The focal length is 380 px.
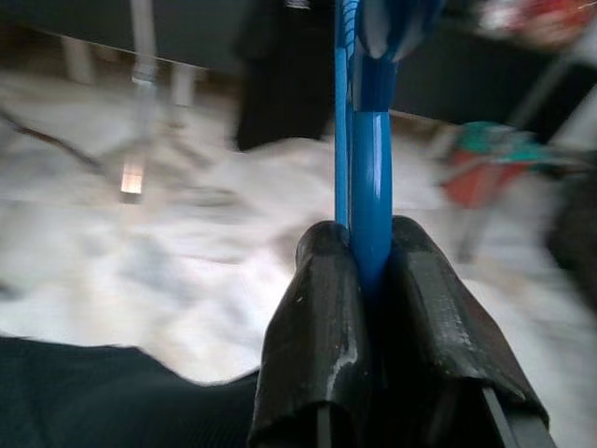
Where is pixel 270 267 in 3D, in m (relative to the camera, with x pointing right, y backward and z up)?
(-0.077, -1.017, -0.126)

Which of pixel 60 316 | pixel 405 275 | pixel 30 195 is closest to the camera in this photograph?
pixel 405 275

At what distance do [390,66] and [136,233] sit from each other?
1.006 m

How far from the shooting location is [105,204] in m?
1.009

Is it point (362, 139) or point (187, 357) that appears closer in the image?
point (362, 139)

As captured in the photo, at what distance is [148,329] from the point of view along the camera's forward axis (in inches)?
32.84

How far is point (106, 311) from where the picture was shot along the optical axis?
83.7cm

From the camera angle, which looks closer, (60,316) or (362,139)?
(362,139)

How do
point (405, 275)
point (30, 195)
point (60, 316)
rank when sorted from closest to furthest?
point (405, 275)
point (60, 316)
point (30, 195)

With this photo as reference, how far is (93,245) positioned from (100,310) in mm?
174

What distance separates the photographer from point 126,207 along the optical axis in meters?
1.020

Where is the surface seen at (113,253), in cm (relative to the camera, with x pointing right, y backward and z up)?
(-45.4, -92.4, -8.1)

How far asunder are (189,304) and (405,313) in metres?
0.892

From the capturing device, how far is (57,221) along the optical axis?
937mm

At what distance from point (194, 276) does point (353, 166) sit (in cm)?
91.6

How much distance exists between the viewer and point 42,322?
79.9 cm

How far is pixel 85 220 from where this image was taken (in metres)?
0.960

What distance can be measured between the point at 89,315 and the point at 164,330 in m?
0.166

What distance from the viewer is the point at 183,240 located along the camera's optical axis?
1.000 metres

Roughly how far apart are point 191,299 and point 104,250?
9.79 inches

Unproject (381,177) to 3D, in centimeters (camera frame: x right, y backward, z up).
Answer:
(1.7, -7.7, 0.9)

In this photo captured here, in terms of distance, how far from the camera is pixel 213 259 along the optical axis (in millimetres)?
985
